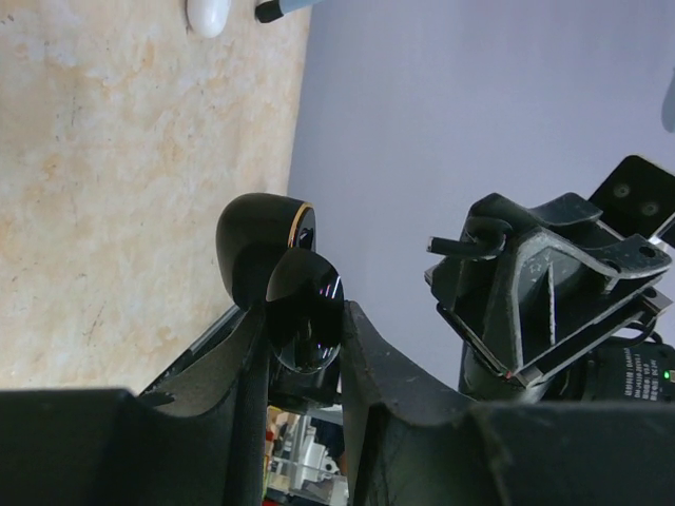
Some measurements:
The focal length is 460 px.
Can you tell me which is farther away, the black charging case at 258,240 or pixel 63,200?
pixel 63,200

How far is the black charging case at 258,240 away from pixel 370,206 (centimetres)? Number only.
66.0

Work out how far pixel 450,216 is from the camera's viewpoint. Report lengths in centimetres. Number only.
77.3

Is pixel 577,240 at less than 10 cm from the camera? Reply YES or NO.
NO

